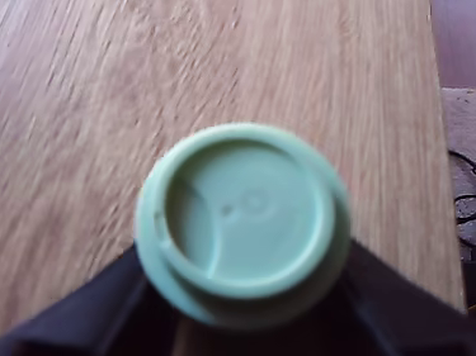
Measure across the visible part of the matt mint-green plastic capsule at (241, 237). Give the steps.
Physical span: about 3.1 cm
Edge pixels: (241, 123), (241, 331)
Span in the image = 331 - 123 = 208 px
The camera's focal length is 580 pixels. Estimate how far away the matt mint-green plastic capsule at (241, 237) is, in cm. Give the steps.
Distance = focal length * physical span / span in the image = 580 * 3.1 / 208 = 8.6 cm
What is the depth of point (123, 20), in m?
0.173
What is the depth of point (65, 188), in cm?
14.4
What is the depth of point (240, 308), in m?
0.084
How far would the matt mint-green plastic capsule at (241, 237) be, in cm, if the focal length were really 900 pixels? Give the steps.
Distance = focal length * physical span / span in the image = 900 * 3.1 / 208 = 13.4 cm
